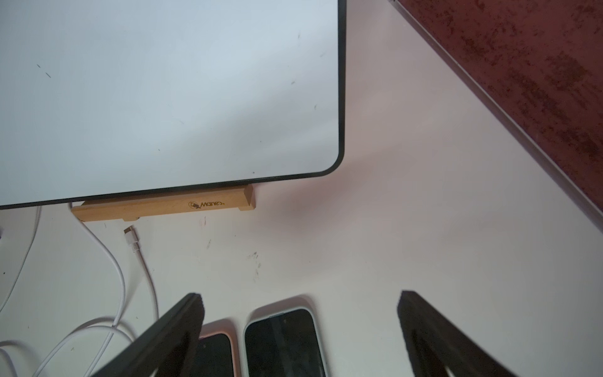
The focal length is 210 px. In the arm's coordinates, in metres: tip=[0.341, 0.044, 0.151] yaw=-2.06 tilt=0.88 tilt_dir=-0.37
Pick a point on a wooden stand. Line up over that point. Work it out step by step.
Wooden stand: pixel (128, 208)
Spot straight below the gripper: (317, 294)
Gap right in the image: about -0.191 m
Gap up in the image: about 0.074 m
Image right, in the arm's axes = (cos(yaw), sin(yaw)) = (cos(-2.06), sin(-2.06)) = (-0.470, -0.883)
Image up, in the arm's axes = (-sin(yaw), cos(yaw)) = (0.883, -0.470)
Move = gap right * image right + gap up * image up = -0.191 * (-0.470, -0.883) + 0.074 * (0.883, -0.470) = (0.155, 0.134) m
Goal = tip + move = (0.341, 0.044) + (0.155, 0.134) = (0.496, 0.178) m
Distance to move = sqrt(0.155^2 + 0.134^2) = 0.205 m
Lined up already (within 0.02 m)? 0.205 >= 0.02, so no
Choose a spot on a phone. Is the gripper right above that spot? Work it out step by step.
Phone: pixel (283, 350)
Spot straight below the gripper: (317, 294)
Gap right in the image: about -0.034 m
Gap up in the image: about -0.045 m
Image right, in the arm's axes = (cos(yaw), sin(yaw)) = (cos(-2.06), sin(-2.06)) = (-0.470, -0.883)
Image up, in the arm's axes = (-sin(yaw), cos(yaw)) = (0.883, -0.470)
Move = gap right * image right + gap up * image up = -0.034 * (-0.470, -0.883) + (-0.045) * (0.883, -0.470) = (-0.024, 0.051) m
Goal = tip + move = (0.341, 0.044) + (-0.024, 0.051) = (0.317, 0.095) m
Distance to move = sqrt((-0.024)^2 + 0.051^2) = 0.056 m
Lined up (within 0.02 m)? 0.056 >= 0.02, so no
